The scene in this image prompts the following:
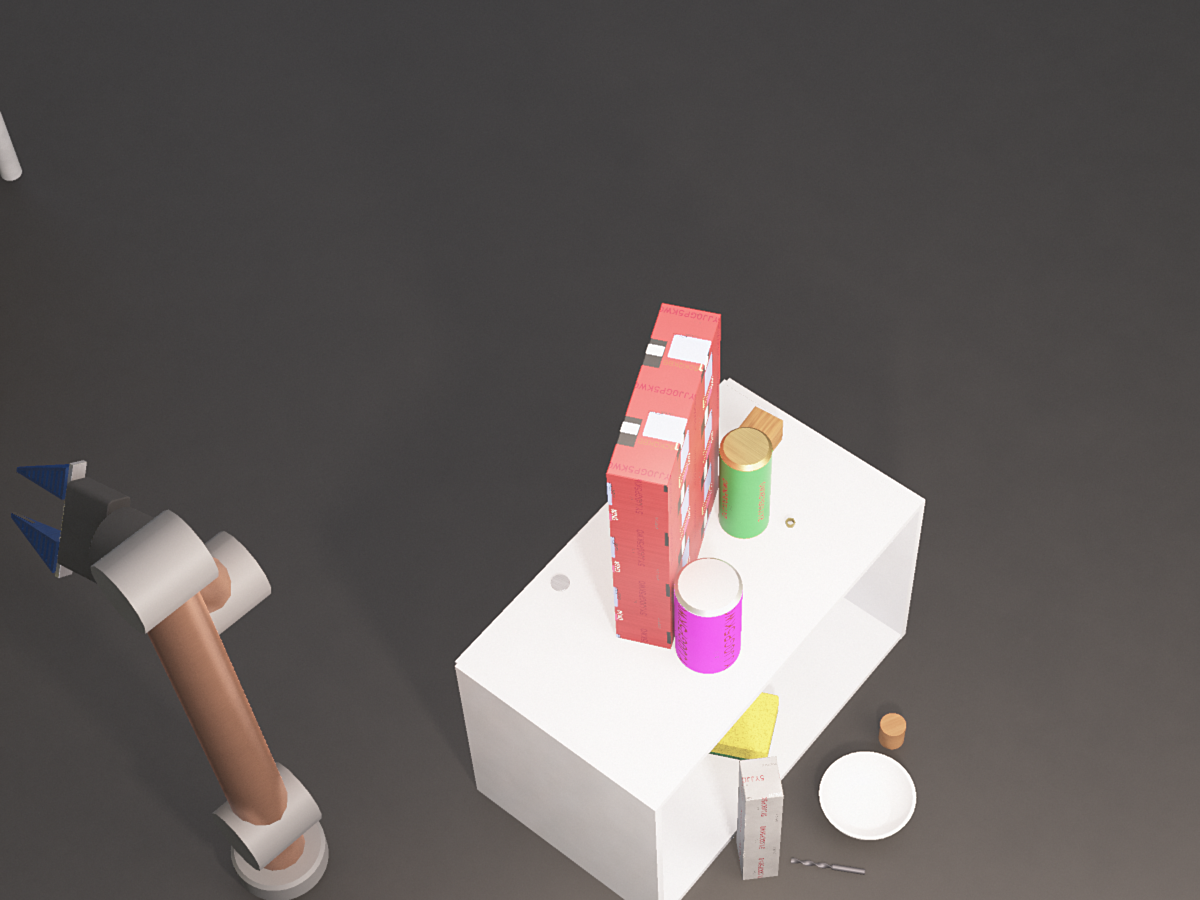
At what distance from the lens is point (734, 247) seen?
293.4cm

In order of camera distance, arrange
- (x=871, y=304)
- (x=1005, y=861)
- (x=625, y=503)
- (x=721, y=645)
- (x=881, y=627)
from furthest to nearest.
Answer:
1. (x=871, y=304)
2. (x=881, y=627)
3. (x=1005, y=861)
4. (x=721, y=645)
5. (x=625, y=503)

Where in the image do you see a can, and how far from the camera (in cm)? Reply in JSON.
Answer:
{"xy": [745, 482], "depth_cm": 226.4}

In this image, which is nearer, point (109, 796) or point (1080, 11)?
point (109, 796)

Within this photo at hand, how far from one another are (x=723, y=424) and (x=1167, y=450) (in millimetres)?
622

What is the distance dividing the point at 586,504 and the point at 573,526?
0.112 feet

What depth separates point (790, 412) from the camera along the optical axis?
109.60 inches

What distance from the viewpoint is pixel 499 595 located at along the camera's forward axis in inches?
104.40

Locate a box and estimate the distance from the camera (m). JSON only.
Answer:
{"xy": [664, 472], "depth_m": 2.049}

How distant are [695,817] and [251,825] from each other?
479 mm

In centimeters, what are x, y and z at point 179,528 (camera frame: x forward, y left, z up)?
(203.8, 37.5, -7.0)

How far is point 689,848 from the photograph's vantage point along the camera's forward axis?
2.454 meters

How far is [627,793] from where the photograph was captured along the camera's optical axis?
7.230 ft

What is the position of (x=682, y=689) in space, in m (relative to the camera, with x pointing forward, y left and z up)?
(2.259, -0.082, -0.237)

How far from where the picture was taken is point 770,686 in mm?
2562

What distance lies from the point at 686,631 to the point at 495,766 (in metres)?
0.325

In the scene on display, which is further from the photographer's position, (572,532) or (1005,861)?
(572,532)

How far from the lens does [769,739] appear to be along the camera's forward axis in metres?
2.490

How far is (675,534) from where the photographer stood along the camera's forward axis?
7.055ft
